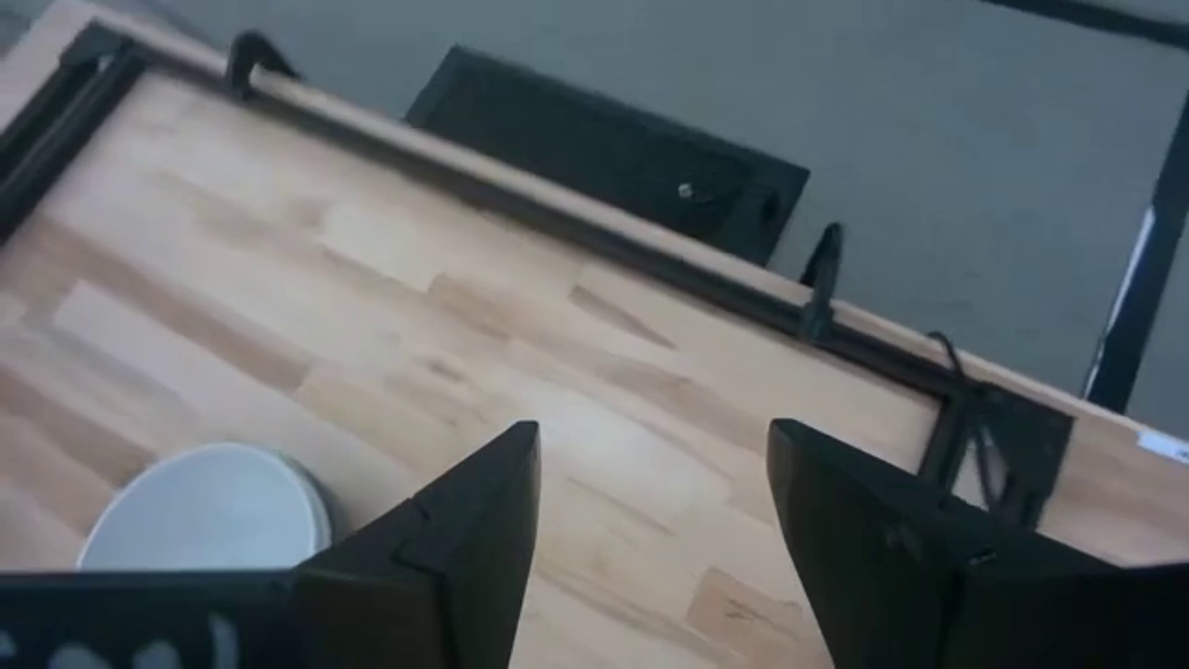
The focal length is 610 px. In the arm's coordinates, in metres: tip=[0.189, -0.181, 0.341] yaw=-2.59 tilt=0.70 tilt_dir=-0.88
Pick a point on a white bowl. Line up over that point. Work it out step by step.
White bowl: pixel (220, 510)
Going straight down, the gripper lands at: (668, 519)
Gap right in the image: about -0.293 m
Gap up in the image: about 0.002 m
Image right, in the arm's axes = (cos(yaw), sin(yaw)) = (cos(-2.59), sin(-2.59)) = (-0.852, -0.524)
Image up, in the arm's axes = (-sin(yaw), cos(yaw)) = (0.524, -0.852)
Move = gap right * image right + gap up * image up = -0.293 * (-0.852, -0.524) + 0.002 * (0.524, -0.852) = (0.251, 0.152) m
Goal = tip + move = (0.189, -0.181) + (0.251, 0.152) = (0.440, -0.029) m
Length of the move = sqrt(0.251^2 + 0.152^2) = 0.293 m
Lined up to begin with (within 0.02 m)? 0.293 >= 0.02, so no
